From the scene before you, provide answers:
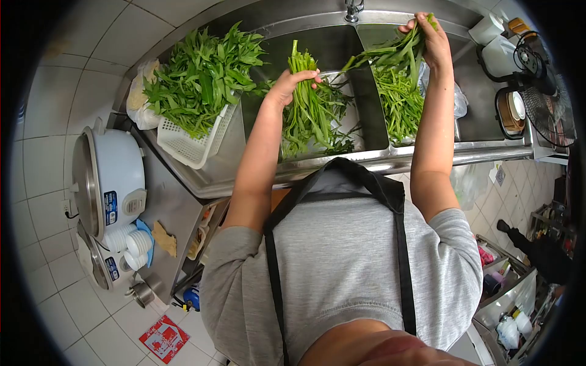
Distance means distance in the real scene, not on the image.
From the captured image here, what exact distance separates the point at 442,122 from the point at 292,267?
1.109ft

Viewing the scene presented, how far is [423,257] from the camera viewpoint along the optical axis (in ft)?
0.565

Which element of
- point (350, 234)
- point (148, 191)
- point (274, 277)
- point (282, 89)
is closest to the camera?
point (274, 277)

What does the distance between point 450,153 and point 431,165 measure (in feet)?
0.179

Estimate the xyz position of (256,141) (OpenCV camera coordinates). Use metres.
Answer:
(-0.080, -0.092, 0.362)

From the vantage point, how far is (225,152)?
1.850 ft

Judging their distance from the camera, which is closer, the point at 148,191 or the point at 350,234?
the point at 350,234

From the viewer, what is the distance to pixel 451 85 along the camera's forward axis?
0.685 feet

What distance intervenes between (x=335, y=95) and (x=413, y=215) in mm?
762

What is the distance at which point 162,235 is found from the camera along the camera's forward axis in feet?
1.914

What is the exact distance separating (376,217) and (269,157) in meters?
0.234

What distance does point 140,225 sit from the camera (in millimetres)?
660

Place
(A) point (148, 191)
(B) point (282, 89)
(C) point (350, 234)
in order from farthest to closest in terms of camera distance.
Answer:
(A) point (148, 191) → (B) point (282, 89) → (C) point (350, 234)

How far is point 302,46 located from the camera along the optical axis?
2.453ft

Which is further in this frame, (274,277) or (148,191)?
(148,191)

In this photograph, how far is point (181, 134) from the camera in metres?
0.576

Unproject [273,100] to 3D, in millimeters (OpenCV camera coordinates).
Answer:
(-48, -180, 359)

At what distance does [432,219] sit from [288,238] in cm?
21.8

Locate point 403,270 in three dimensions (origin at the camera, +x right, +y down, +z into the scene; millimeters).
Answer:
(118, 92, 167)

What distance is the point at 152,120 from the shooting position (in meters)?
0.492

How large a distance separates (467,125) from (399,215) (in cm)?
86.8

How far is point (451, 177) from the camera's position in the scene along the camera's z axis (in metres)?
0.874
